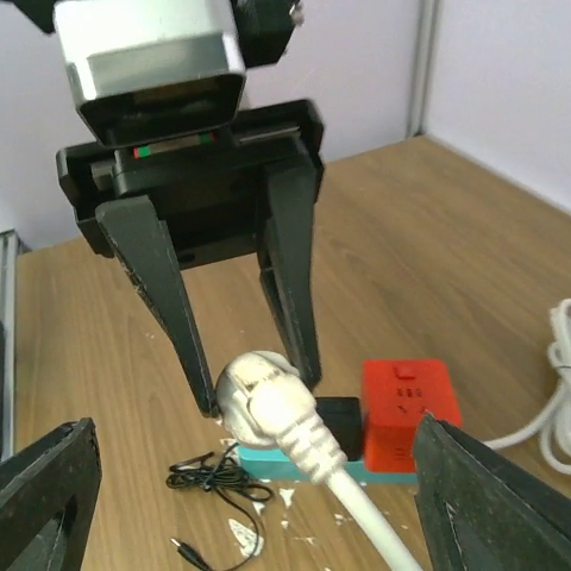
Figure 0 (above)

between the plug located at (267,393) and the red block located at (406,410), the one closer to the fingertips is the plug.
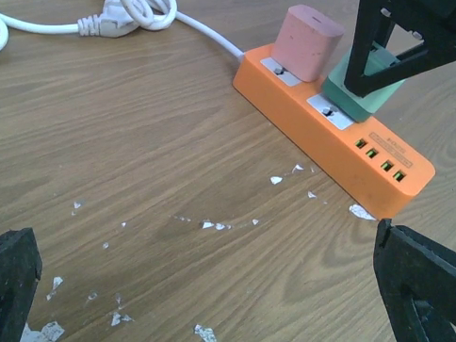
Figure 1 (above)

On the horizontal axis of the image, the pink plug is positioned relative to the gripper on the right.
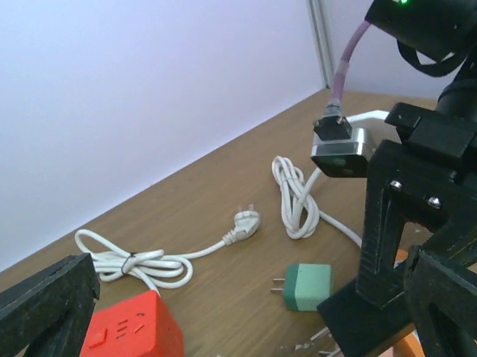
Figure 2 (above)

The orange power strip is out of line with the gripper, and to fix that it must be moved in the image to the right.
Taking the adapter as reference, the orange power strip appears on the left side in the photo.
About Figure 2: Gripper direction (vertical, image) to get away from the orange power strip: up.
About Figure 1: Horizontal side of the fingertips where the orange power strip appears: right
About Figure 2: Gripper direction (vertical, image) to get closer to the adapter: down.
